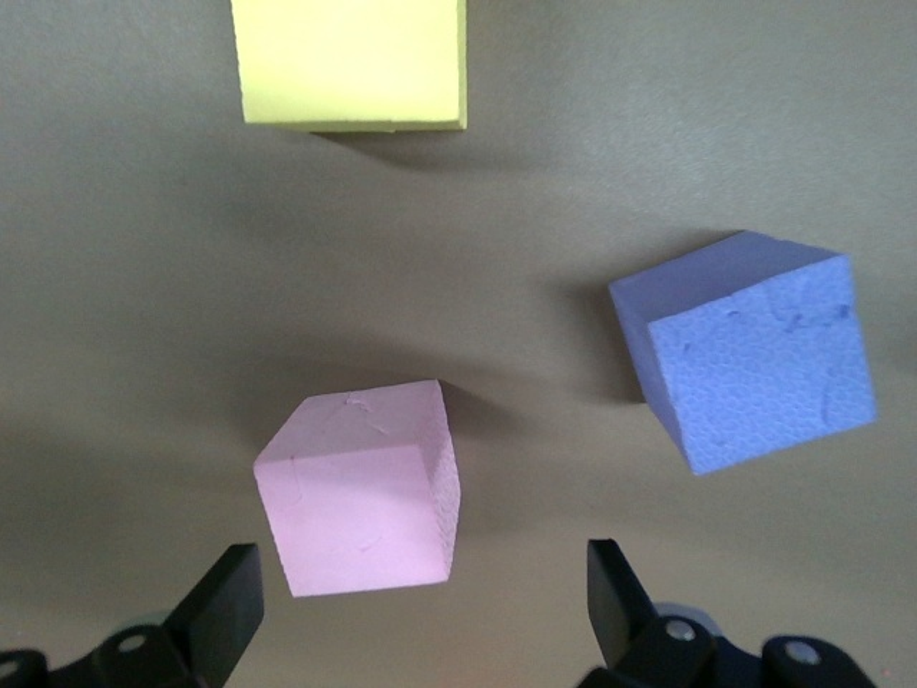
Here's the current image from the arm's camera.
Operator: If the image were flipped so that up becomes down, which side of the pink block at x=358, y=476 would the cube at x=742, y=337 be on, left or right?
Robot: right
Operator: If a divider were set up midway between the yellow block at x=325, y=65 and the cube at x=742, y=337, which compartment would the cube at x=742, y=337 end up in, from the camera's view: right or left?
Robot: right
